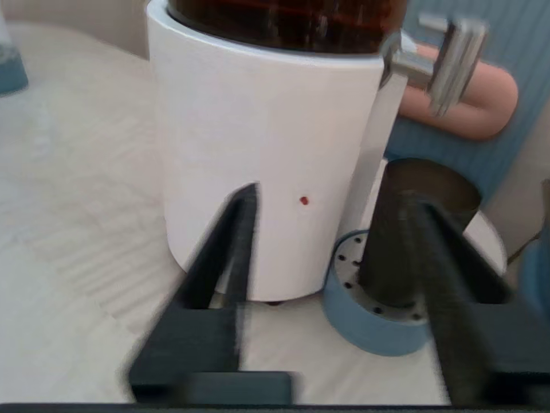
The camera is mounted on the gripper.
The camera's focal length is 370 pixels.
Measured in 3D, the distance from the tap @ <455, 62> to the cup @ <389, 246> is 13.9cm.
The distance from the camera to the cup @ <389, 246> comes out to 29.0cm.
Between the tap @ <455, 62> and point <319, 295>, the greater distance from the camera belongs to point <319, 295>.
